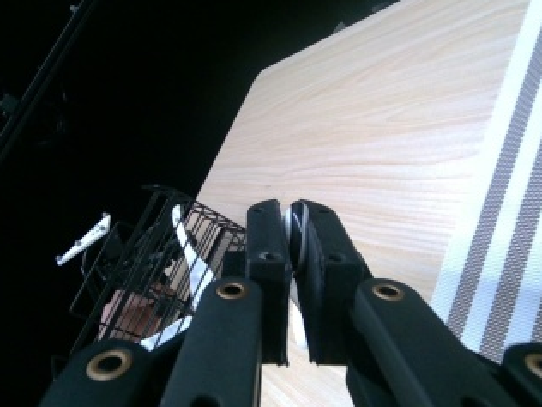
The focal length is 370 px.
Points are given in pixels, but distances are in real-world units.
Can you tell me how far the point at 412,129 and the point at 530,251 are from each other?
15.5 centimetres

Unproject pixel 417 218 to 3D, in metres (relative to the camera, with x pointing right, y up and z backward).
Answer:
(0.114, -0.012, -0.297)

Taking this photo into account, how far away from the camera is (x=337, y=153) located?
419mm

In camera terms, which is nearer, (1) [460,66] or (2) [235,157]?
(1) [460,66]

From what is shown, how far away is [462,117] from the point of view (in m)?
0.310

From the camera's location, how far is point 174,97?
48.68 inches

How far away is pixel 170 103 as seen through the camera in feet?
4.050

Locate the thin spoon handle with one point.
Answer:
(290, 222)

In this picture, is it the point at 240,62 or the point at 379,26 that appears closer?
the point at 379,26

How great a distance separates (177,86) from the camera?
123.9 centimetres

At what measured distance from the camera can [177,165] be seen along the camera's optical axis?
127.7 centimetres

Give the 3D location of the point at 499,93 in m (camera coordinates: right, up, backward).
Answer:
(0.175, 0.084, -0.294)

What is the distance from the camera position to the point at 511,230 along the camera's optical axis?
0.239m

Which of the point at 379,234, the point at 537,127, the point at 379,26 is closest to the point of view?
the point at 537,127

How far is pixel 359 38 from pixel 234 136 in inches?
11.22

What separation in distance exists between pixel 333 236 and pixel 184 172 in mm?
1252

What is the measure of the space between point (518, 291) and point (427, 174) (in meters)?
0.116

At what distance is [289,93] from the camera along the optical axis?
593 millimetres
